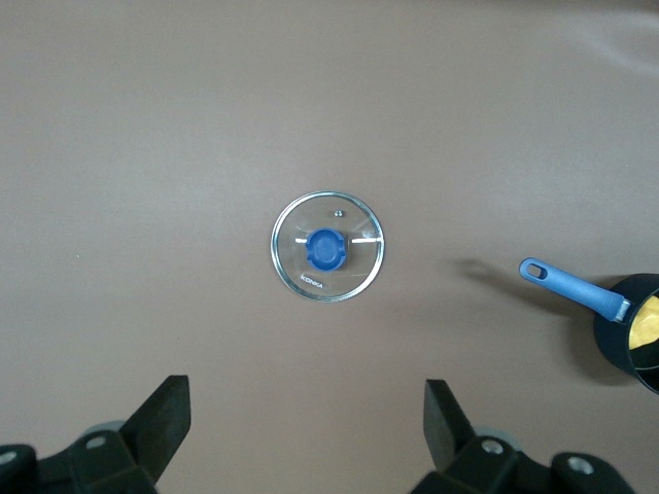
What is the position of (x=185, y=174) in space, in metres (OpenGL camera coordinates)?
(-0.228, 0.119, -0.617)

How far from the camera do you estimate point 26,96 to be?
613 mm

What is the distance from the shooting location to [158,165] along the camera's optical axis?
2.024ft

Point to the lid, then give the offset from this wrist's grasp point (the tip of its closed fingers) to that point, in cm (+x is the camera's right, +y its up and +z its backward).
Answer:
(327, 247), offset (0.4, 6.8, -39.6)

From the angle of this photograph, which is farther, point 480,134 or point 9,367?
point 9,367

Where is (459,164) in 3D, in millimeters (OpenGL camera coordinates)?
(193, 133, -605)

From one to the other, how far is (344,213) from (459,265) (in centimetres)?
19.5

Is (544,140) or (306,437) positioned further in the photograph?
(306,437)

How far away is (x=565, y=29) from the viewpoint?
0.586 meters

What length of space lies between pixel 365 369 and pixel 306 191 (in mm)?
296

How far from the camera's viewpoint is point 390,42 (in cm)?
59.4

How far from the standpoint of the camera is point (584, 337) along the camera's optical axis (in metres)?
0.621

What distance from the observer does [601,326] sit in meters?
0.595

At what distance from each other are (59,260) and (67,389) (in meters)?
0.213

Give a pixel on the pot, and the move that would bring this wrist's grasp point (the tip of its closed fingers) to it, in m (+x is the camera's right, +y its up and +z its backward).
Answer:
(629, 345), offset (0.445, -0.075, -0.414)

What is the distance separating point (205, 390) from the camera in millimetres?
644

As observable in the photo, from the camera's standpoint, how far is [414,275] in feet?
2.036

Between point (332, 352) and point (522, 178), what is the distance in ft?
1.307

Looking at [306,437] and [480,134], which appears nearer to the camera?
[480,134]
